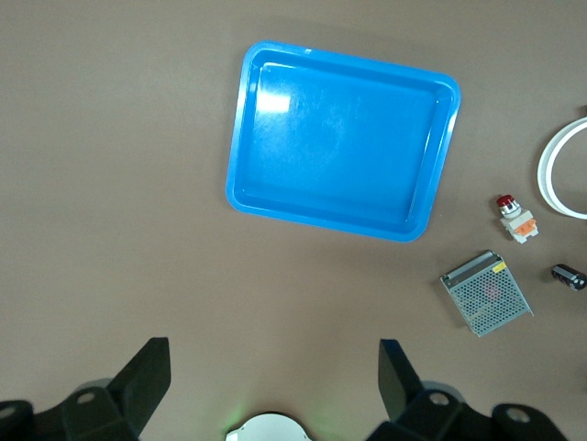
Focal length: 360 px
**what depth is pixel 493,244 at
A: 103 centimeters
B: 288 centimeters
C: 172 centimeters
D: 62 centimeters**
D

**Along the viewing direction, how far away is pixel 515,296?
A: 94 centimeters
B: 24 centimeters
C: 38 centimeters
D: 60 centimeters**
D

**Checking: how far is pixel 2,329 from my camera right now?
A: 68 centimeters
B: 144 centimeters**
A

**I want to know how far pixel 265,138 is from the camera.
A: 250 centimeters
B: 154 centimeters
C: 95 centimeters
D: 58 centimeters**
D

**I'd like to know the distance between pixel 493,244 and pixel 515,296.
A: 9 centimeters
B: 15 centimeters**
A

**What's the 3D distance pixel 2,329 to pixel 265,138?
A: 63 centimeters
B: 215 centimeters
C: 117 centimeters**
A

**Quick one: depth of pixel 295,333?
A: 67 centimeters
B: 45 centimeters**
A

